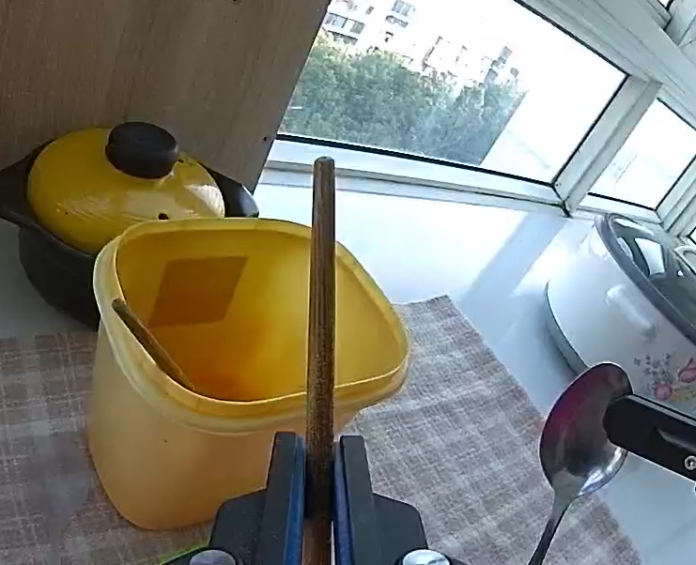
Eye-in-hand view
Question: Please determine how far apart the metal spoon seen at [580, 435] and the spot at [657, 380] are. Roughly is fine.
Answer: 0.44m.

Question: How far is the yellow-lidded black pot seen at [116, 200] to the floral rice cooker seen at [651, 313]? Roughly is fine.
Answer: 0.51m.

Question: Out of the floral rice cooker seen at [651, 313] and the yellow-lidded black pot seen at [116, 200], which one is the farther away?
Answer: The floral rice cooker.

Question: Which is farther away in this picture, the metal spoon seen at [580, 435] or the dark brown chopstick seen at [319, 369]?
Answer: The metal spoon.

